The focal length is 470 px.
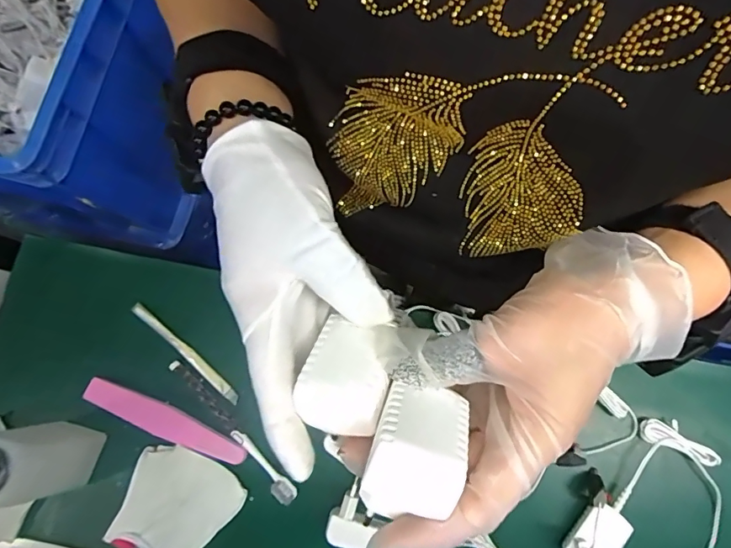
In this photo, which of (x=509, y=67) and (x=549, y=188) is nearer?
(x=509, y=67)

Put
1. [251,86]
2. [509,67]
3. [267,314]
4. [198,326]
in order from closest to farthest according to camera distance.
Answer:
[509,67] → [267,314] → [251,86] → [198,326]

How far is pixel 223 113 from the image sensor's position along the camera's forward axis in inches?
9.24

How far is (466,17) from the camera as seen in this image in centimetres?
16.0

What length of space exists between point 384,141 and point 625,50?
13.5 cm

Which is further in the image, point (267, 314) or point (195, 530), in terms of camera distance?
point (195, 530)

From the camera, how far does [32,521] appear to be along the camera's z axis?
48.8 centimetres

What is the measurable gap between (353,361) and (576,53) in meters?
0.153

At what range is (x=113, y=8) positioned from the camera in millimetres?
498

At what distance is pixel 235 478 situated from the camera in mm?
475

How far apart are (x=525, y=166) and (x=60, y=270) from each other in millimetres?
537

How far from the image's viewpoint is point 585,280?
8.07 inches

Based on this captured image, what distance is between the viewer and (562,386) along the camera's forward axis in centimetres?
19.1

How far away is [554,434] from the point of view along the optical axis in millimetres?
190

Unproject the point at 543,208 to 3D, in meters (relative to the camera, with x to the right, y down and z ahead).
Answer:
(0.088, -0.032, 0.224)

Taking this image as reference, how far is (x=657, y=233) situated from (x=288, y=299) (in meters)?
0.192

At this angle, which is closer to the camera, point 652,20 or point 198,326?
point 652,20

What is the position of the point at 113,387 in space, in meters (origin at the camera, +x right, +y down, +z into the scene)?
(-0.257, 0.118, 0.504)

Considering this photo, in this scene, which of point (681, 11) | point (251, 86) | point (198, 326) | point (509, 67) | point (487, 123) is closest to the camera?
point (681, 11)

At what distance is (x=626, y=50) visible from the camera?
0.468ft

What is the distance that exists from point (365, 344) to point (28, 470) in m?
0.366

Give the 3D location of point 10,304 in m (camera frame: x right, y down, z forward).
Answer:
(-0.382, 0.033, 0.538)
